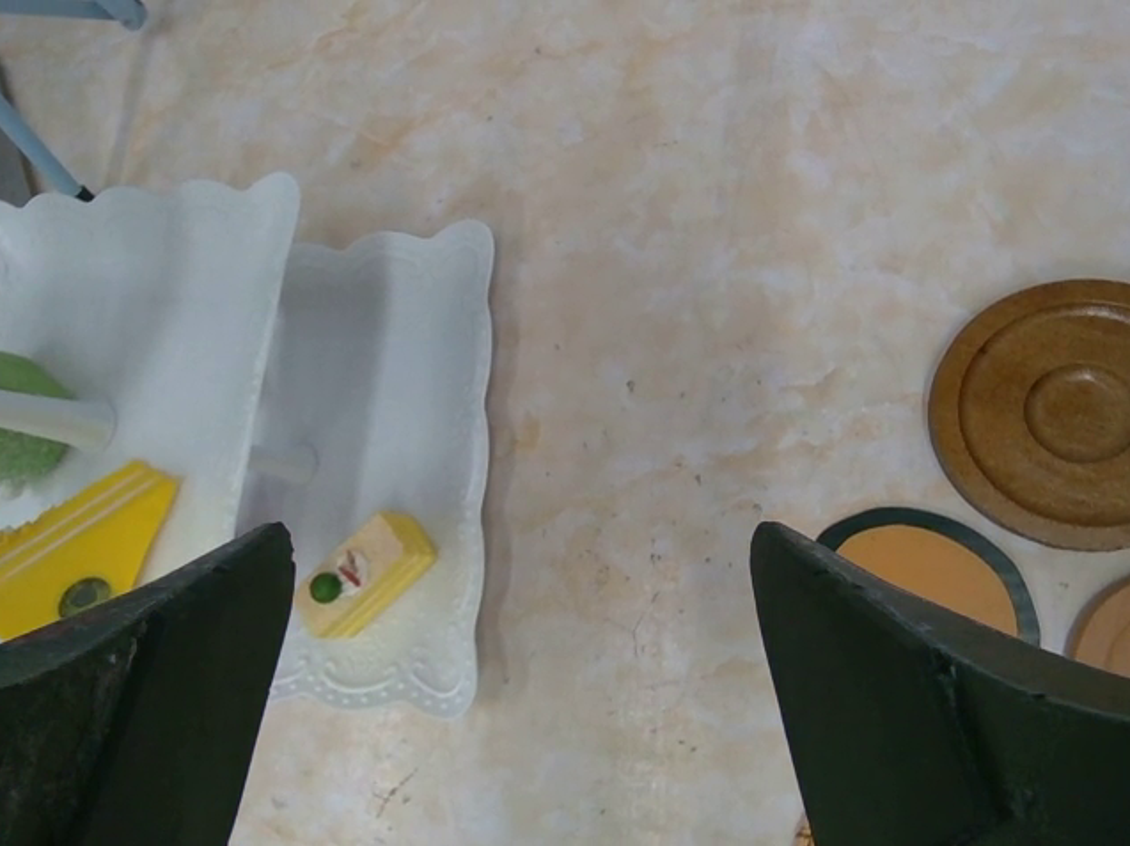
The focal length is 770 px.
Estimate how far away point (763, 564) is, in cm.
14.1
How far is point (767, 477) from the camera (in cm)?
34.6
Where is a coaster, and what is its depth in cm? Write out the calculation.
Location: (1091, 399)
Edge pixels: (1092, 281), (1092, 548)
Size in pixels = 548 - 281 = 267 px
Real size: about 10.8 cm
Distance = focal length * real size / size in pixels = 770 * 10.8 / 267 = 31.1 cm
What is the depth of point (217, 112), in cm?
50.8
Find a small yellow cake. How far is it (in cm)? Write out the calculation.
Location: (382, 559)
Edge pixels: (307, 628), (417, 525)
Size in pixels = sqrt((417 - 307)^2 + (628 - 525)^2) = 151 px
Real size: about 7.1 cm
Distance = focal length * real size / size in pixels = 770 * 7.1 / 151 = 36.2 cm
